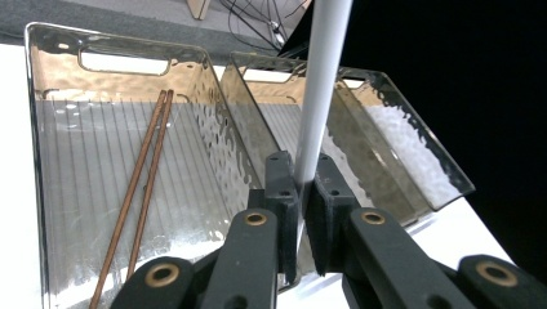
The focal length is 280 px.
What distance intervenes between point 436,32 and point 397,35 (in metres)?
0.134

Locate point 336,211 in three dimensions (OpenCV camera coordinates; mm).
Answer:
(17, 16, 78)

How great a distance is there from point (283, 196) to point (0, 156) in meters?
0.272

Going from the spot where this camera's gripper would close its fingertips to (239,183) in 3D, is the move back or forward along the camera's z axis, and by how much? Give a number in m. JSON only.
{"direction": "forward", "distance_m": 0.160}

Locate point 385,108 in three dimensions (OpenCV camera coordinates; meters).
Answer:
(0.218, -0.090, 0.544)

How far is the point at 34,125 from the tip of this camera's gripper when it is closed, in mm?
183

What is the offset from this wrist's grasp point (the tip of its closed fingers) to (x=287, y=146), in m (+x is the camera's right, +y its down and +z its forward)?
(0.010, -0.020, 0.286)

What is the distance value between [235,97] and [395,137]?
343 mm

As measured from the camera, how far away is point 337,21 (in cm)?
6.2

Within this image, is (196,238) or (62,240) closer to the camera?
(62,240)

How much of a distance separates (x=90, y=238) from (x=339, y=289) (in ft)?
0.834

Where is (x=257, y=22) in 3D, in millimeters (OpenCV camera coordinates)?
(-110, -920, 1935)

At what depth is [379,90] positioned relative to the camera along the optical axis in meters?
0.550

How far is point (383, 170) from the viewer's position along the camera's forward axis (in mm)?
354

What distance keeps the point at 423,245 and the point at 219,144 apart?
348 mm

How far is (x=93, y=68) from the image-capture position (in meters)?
0.282

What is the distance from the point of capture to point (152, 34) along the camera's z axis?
1400 millimetres

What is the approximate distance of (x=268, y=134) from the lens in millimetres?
289

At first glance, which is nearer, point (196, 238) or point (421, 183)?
point (196, 238)

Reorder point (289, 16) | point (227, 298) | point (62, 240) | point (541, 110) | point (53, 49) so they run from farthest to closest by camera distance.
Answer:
point (289, 16) → point (541, 110) → point (53, 49) → point (62, 240) → point (227, 298)

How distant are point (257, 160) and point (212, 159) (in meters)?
0.052

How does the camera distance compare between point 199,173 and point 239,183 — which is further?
point 199,173

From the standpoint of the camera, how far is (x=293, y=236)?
0.081m

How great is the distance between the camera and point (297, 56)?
4.782 ft

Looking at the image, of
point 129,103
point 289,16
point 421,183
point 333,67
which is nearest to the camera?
point 333,67

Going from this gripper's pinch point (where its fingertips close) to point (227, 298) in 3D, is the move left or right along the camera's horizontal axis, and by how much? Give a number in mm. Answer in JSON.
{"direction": "left", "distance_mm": 17}

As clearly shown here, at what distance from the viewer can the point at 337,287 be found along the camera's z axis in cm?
31.3
